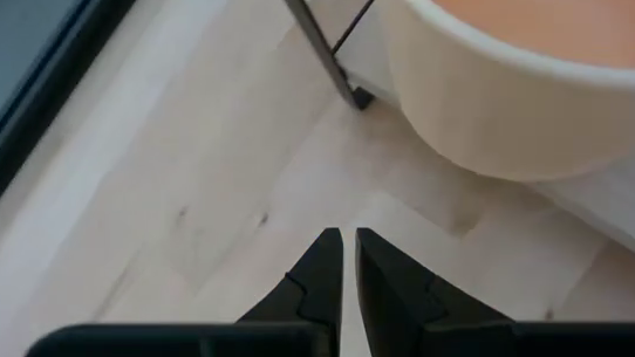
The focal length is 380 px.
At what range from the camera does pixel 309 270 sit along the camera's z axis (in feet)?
0.251

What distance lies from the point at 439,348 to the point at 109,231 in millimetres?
234

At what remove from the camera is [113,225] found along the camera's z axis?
0.233 metres

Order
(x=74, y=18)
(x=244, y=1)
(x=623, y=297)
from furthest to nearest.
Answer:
(x=74, y=18), (x=244, y=1), (x=623, y=297)

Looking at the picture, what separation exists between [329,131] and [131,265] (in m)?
0.142

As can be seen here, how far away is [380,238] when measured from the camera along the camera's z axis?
98 mm

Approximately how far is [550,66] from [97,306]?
0.256 metres

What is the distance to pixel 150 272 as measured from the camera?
220mm

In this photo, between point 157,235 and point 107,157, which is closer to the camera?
point 157,235

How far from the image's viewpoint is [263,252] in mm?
204

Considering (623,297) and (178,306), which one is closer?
(623,297)

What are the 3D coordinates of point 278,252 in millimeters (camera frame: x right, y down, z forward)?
(-21, 39, 202)

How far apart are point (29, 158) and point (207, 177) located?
144mm

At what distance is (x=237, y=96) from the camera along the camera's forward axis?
22.6 centimetres

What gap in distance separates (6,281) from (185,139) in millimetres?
159

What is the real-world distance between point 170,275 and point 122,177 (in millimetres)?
72

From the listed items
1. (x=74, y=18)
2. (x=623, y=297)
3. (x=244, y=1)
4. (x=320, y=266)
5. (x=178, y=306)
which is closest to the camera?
(x=320, y=266)

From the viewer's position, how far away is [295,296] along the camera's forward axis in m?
0.066

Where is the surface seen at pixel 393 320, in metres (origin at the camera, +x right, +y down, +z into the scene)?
(0.014, 0.026, 0.070)

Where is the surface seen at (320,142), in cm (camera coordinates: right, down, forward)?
(0.1, -2.0, 20.6)

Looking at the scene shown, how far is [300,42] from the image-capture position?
22.0cm

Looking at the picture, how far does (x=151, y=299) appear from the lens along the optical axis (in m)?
0.217

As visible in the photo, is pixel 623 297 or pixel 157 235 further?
pixel 157 235
